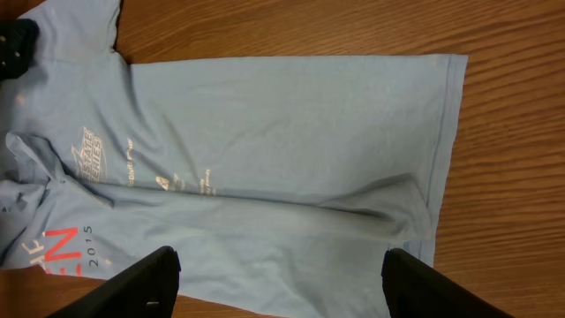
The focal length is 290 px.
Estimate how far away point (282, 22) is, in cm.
32.1
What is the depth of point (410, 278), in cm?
7.6
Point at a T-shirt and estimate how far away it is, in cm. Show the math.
Position in the image: (261, 162)
Opposite edges: (197, 297), (236, 58)
Span in the image = √((236 − 197)² + (297 − 58)²) = 242 px
Physical span ≈ 30.2 cm
Distance = focal length × physical span ÷ span in the image = 290 × 30.2 ÷ 242 = 36.2 cm
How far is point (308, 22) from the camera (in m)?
0.313
